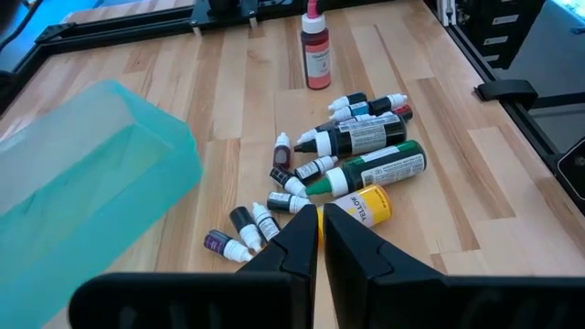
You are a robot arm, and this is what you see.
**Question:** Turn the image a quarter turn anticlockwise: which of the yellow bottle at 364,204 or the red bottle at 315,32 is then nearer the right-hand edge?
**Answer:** The yellow bottle.

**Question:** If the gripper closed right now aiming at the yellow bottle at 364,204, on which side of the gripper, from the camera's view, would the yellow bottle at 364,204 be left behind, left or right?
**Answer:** Right.

